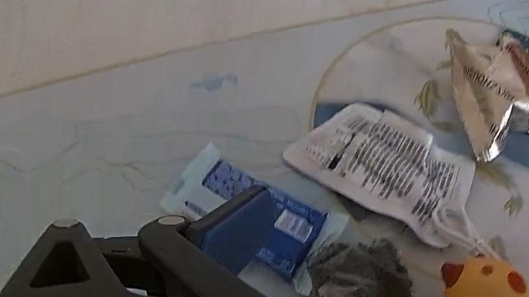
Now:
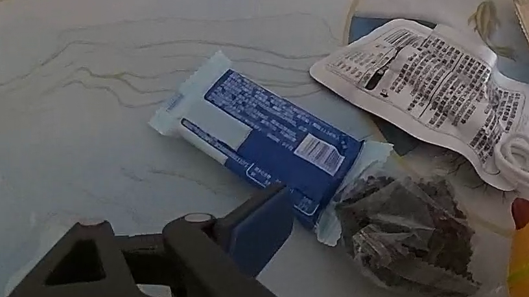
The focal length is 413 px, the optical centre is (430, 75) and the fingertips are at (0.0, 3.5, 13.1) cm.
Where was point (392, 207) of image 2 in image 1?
[347, 267]
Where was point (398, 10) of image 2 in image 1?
[354, 96]
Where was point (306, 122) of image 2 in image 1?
[282, 200]
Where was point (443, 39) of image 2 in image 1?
[389, 124]
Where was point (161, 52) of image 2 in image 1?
[162, 143]
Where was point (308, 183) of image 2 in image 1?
[286, 249]
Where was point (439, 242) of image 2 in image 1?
[383, 292]
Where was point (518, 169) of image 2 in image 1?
[451, 230]
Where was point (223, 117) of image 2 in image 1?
[218, 198]
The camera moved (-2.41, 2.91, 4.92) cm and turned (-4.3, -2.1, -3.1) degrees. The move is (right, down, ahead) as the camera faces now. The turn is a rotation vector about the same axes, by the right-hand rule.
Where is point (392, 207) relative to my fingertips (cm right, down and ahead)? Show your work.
Same point in image 1: (347, 267)
Lens distortion: too large to triangulate
Depth: about 14.0 cm
Right of the camera: about -1.3 cm
Down from the camera: about 4.7 cm
Offset = (right, down, depth) - fingertips = (-1.3, 4.7, 14.0) - (0.0, 3.5, 13.1) = (-1.3, 1.2, 0.9) cm
Between the fingers? maybe
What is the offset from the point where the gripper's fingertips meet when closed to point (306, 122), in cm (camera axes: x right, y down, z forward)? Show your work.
Same point in image 1: (282, 200)
Lens distortion: too large to triangulate
Depth: about 17.4 cm
Right of the camera: about -5.4 cm
Down from the camera: about 2.1 cm
Offset = (right, down, depth) - fingertips = (-5.4, 2.1, 17.4) - (0.0, 3.5, 13.1) = (-5.4, -1.4, 4.3) cm
Between the fingers? no
